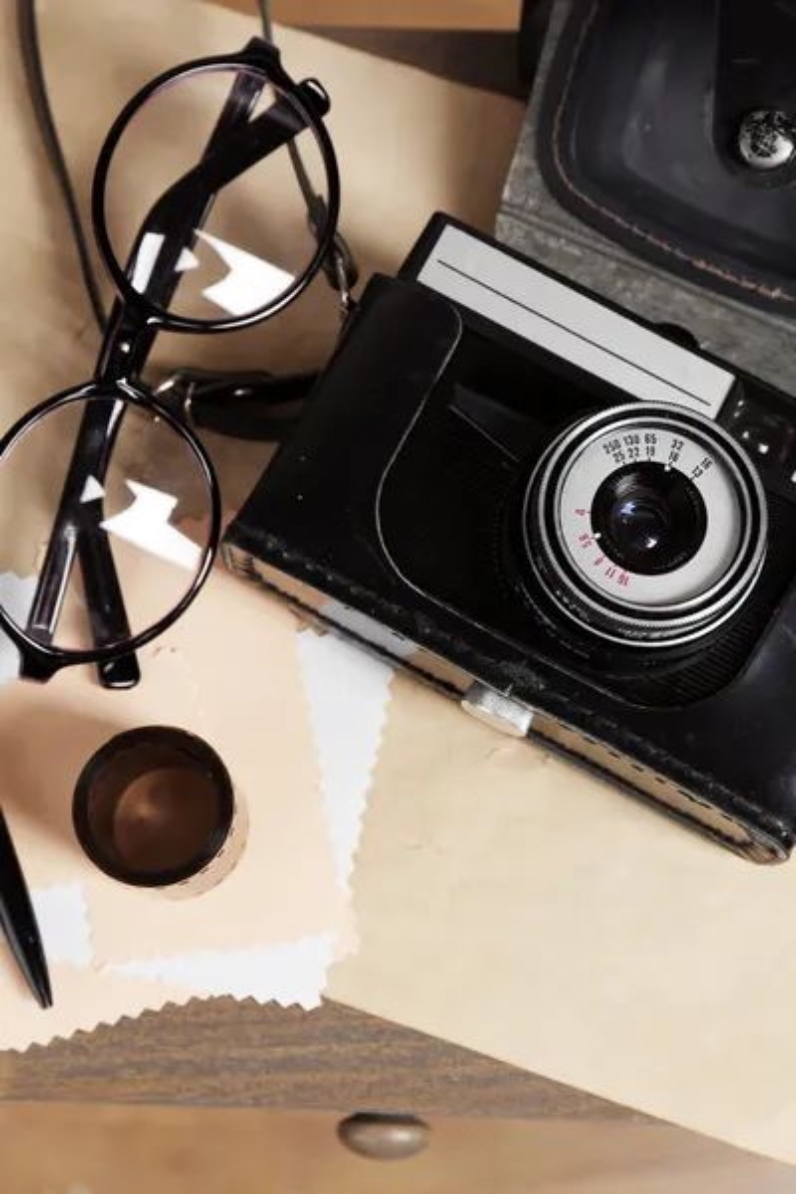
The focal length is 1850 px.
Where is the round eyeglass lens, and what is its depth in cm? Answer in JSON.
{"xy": [217, 196], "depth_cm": 38.9}
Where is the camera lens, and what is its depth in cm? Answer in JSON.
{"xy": [645, 524], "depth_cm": 33.3}
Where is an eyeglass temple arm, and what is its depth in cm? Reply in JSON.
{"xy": [94, 462], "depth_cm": 37.6}
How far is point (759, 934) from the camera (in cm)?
36.7
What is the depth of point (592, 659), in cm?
33.2
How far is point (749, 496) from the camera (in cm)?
32.8
